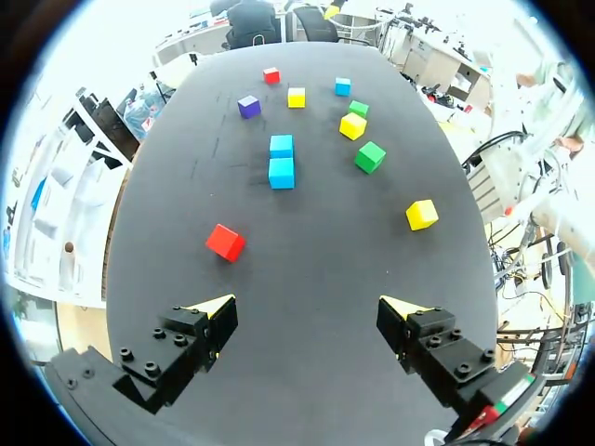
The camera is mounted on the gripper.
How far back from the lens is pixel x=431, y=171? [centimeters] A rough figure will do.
28 cm
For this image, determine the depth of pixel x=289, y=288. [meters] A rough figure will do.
0.21 m
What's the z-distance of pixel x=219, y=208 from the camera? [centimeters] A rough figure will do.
25 cm
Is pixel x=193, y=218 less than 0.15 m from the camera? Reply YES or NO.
NO
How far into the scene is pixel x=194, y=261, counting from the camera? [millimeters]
221 mm
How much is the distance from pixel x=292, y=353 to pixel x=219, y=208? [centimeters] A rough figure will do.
21 cm
